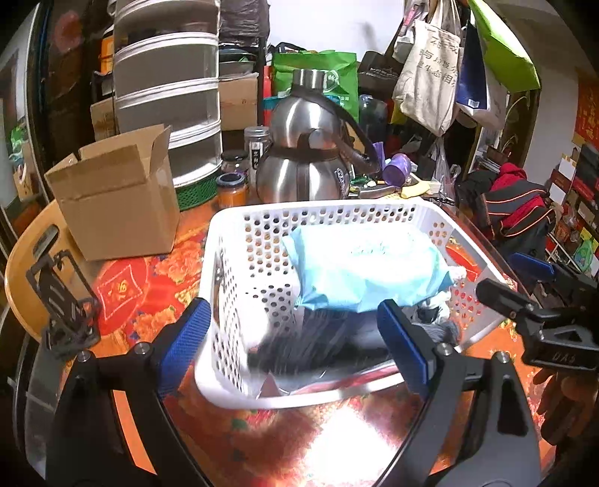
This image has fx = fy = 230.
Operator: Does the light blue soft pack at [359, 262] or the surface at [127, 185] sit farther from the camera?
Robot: The surface at [127, 185].
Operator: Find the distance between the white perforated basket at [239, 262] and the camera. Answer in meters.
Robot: 0.286 m.
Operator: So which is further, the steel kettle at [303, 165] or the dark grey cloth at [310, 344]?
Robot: The steel kettle.
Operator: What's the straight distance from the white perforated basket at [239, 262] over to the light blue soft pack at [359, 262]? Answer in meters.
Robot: 0.168 m.
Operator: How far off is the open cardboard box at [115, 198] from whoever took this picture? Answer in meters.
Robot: 0.264 m.
